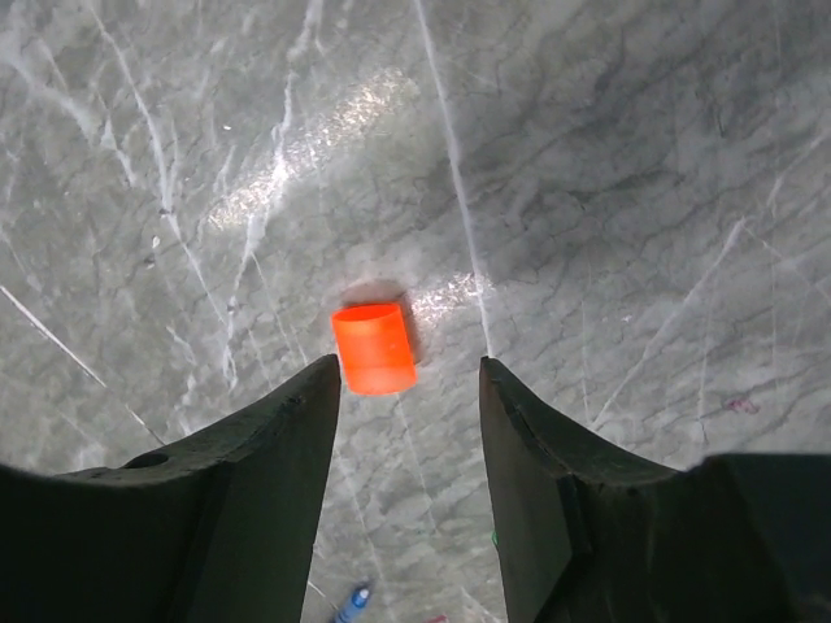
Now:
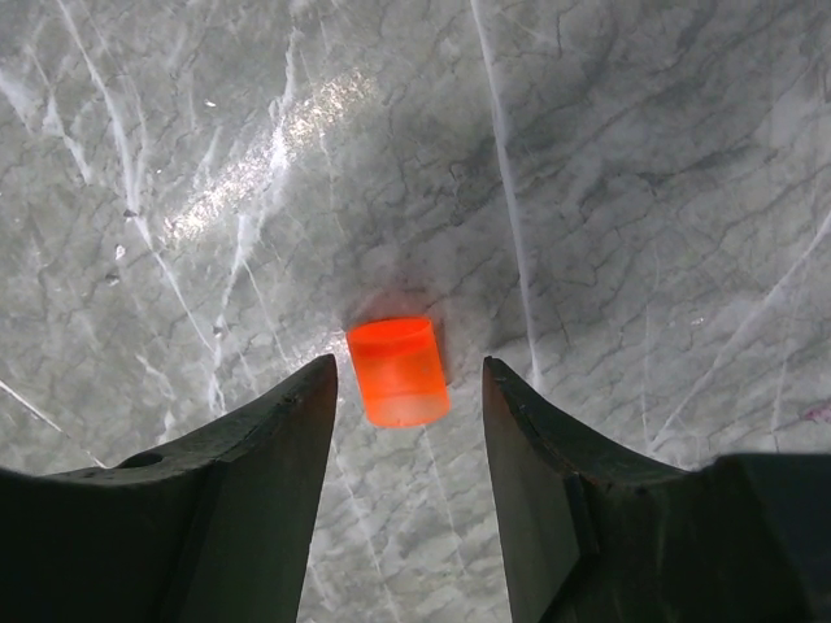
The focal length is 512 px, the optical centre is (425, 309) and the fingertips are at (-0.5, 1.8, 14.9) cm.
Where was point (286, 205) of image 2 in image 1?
[285, 209]
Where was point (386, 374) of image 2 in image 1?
[364, 349]
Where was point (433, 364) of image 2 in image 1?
[402, 343]
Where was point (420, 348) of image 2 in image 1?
[392, 329]
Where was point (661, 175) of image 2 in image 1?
[588, 193]
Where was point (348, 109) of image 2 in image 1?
[333, 134]
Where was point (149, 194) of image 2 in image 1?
[179, 196]
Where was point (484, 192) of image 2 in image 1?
[442, 203]
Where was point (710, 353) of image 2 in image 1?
[639, 346]
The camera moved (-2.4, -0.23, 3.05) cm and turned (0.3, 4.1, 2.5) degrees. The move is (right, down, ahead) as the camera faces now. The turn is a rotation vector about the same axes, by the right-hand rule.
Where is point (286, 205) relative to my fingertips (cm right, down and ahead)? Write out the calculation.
In image 1: (285, 209)
Lens distortion: small
Corrected for the turn = (285, 209) rotated by (-0.3, -4.1, -2.5) degrees = (241, 217)
Parallax in x = 241 - 286 = -45 px
Pixels from centre = 241 - 425 = -184 px
Depth = (focal length * move right - pixels from centre * move ahead) / parallax = (512 * (-2.4) - (-184) * 3.05) / (-45) = (-1228.8 - (-561.2)) / (-45) = -667.6 / (-45) = 14.8 cm
Right of the camera = (x - centre x) * depth / focal length = (286 - 425) * 14.8 / 512 = -4.0 cm
Down from the camera = (y - centre y) * depth / focal length = (205 - 309) * 14.8 / 512 = -3.0 cm
From the fingertips = (right, down, depth) - fingertips = (-4.0, -3.0, 14.8) - (-0.5, 1.8, 14.9) = (-3.5, -4.8, -0.1) cm
If I closed now, would that point be between the fingertips? no
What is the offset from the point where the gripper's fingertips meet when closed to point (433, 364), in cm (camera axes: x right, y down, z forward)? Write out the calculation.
In image 1: (402, 343)
Lens distortion: small
Corrected for the turn = (402, 343) rotated by (-0.3, -4.1, -2.5) degrees = (367, 348)
Parallax in x = 367 - 433 = -66 px
Pixels from centre = 367 - 425 = -58 px
Depth = (focal length * move right - pixels from centre * move ahead) / parallax = (512 * (-2.4) - (-58) * 3.05) / (-66) = (-1228.8 - (-176.9)) / (-66) = -1051.9 / (-66) = 15.9 cm
Right of the camera = (x - centre x) * depth / focal length = (433 - 425) * 15.9 / 512 = 0.2 cm
Down from the camera = (y - centre y) * depth / focal length = (364 - 309) * 15.9 / 512 = 1.7 cm
From the fingertips = (right, down, depth) - fingertips = (0.2, 1.7, 15.9) - (-0.5, 1.8, 14.9) = (0.7, -0.1, 1.0) cm
If I closed now, would that point be between the fingertips? maybe
